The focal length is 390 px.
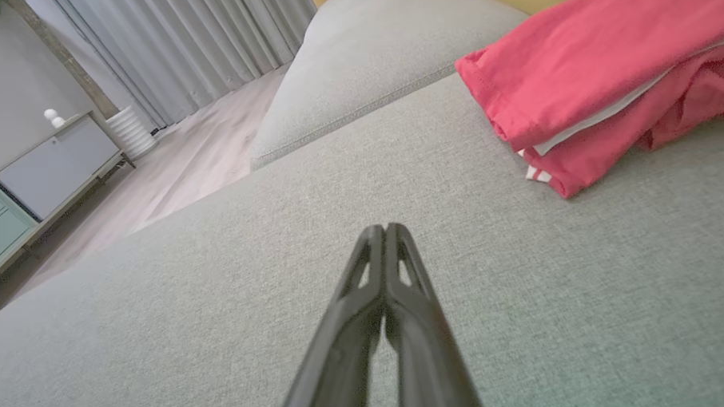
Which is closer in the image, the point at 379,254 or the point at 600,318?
the point at 379,254

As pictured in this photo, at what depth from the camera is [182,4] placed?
3.41 metres

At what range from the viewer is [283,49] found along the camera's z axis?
3.60 m

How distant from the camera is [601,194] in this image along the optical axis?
0.20m

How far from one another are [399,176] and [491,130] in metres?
0.08

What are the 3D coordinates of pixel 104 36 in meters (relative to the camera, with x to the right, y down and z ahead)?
(-2.266, -1.475, 3.520)

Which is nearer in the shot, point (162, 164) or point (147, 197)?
point (147, 197)

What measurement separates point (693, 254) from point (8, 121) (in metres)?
3.42

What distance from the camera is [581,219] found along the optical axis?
0.19 meters

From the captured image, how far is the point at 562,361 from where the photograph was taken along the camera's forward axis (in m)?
0.15

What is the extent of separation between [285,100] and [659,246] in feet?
2.31

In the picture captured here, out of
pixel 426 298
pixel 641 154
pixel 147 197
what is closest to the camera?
pixel 426 298

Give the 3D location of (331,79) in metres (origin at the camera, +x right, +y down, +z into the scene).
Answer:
(-0.055, -0.225, 0.718)

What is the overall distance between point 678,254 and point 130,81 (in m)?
4.39

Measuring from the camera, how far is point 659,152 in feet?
0.66

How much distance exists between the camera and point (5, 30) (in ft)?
9.15

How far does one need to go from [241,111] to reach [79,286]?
2.56 metres

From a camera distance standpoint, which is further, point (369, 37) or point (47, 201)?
point (47, 201)

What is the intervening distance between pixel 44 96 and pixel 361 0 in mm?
2620

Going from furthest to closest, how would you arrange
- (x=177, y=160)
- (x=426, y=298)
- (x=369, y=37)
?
1. (x=177, y=160)
2. (x=369, y=37)
3. (x=426, y=298)

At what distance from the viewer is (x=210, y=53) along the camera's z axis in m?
3.62

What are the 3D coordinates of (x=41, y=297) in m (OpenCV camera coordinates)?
(-0.387, 0.113, 0.482)

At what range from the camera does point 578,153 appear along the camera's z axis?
8.01 inches
